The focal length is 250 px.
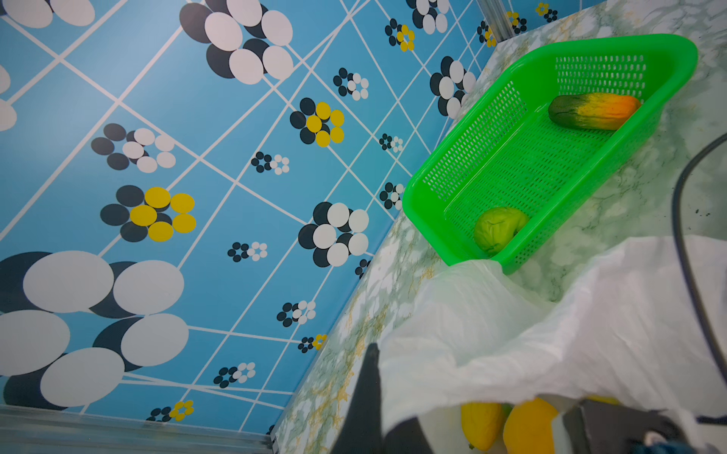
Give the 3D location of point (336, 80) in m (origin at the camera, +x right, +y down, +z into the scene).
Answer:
(-0.092, -0.264, 0.551)

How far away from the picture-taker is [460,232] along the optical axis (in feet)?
1.592

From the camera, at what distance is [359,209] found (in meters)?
0.628

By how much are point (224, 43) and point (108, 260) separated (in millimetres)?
385

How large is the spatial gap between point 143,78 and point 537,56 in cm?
65.1

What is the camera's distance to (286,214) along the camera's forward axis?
541mm

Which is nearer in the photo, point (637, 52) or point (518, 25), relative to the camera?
point (637, 52)

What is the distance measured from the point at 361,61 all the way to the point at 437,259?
437 mm

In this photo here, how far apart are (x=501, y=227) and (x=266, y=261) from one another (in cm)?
45.1

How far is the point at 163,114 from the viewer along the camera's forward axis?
1.358 ft

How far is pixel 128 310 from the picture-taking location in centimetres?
42.9

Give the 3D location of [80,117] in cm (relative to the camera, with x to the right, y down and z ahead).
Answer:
(-43.3, -12.5, 36.8)

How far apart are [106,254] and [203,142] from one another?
8.68 inches

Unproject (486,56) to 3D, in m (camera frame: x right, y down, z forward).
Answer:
(0.319, -0.431, 0.763)

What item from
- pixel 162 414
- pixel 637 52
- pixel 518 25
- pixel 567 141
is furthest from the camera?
pixel 518 25

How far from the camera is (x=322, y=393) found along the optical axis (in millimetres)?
519

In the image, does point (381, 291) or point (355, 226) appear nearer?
point (381, 291)

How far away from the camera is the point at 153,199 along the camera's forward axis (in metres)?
0.424

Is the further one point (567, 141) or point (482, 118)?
point (482, 118)

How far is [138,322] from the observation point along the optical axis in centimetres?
43.8

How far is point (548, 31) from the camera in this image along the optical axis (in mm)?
617

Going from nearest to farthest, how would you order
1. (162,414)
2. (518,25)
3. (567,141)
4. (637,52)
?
(637,52), (567,141), (162,414), (518,25)

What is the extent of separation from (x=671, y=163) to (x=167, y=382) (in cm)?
85.3
